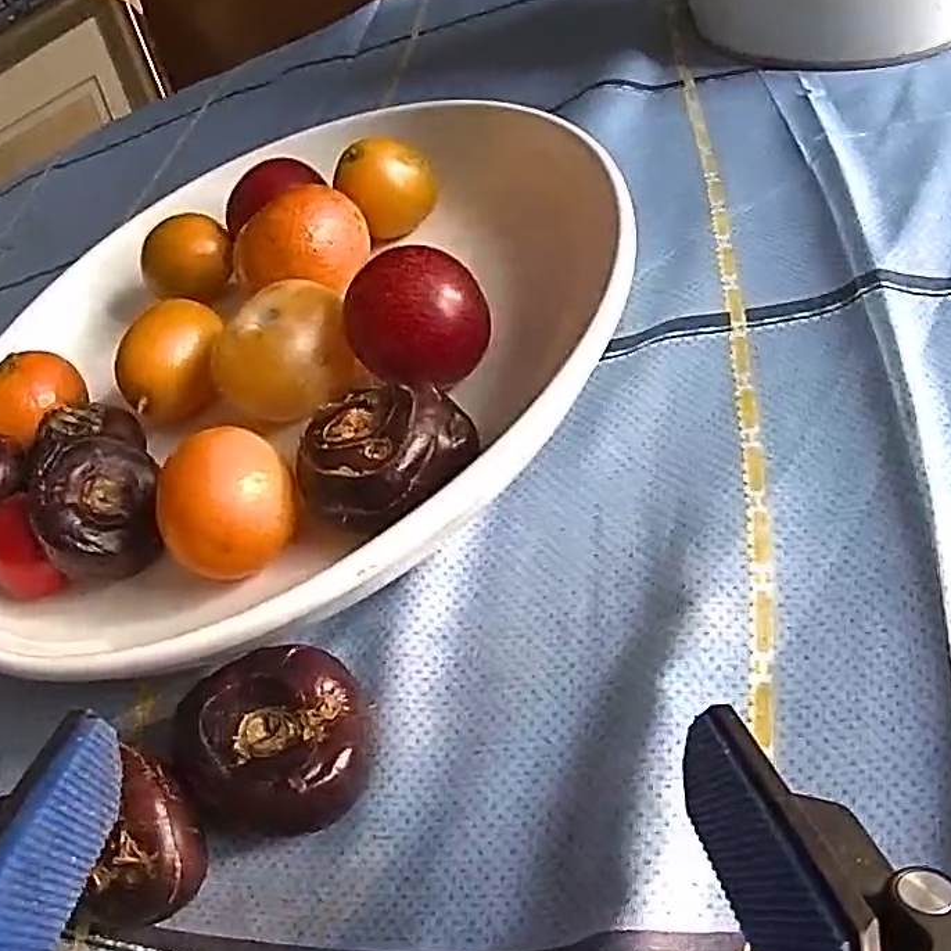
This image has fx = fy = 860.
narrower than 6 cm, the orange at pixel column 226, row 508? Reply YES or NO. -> YES
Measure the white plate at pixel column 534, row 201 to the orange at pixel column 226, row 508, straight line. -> 14.6 cm
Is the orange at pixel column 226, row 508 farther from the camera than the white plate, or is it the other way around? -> the white plate
